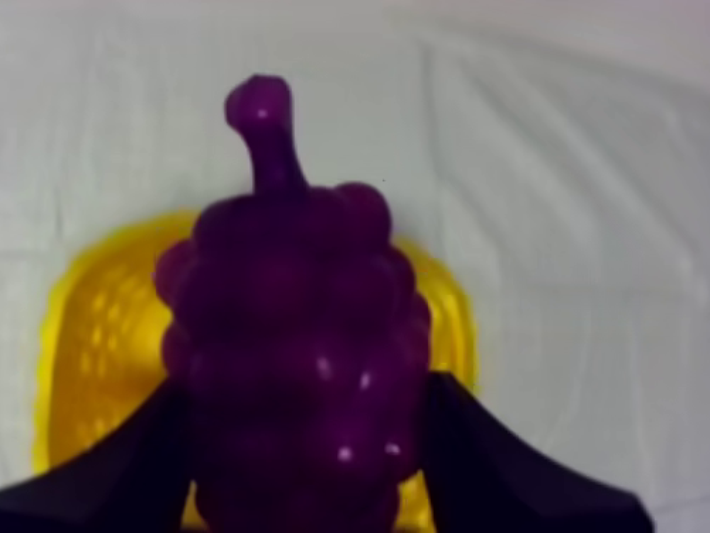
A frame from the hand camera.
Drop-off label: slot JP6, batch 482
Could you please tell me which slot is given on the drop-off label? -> The slot on the label is JP6.
At what distance from the camera does the spot at 218,40 appear (centimeters)? -> 34.5 cm
How far is the yellow basket at 94,355 away from the spot at 397,186 (centimeters)? -> 22.3 cm
What's the depth to the yellow basket at 94,355 (centimeters)? -> 19.6 cm
Distance of the spot at 648,74 from the lens (centimeters)? -> 44.7 cm
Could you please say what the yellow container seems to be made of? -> Plastic, it seems
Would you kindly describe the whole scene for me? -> Two dark gripper fingers hold a shiny purple toy bunch of grapes with a stem at the top. Behind it is a yellow basket on a pale, creased covering. The picture is somewhat blurry.
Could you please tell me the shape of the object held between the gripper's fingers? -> Like a bunch of grapes
